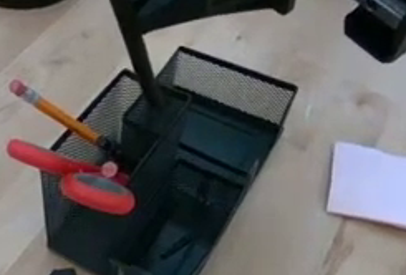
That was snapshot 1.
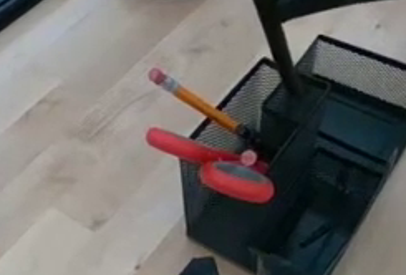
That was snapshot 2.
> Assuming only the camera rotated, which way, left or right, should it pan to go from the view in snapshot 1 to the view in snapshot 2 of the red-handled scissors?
left
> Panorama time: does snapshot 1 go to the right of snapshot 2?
yes
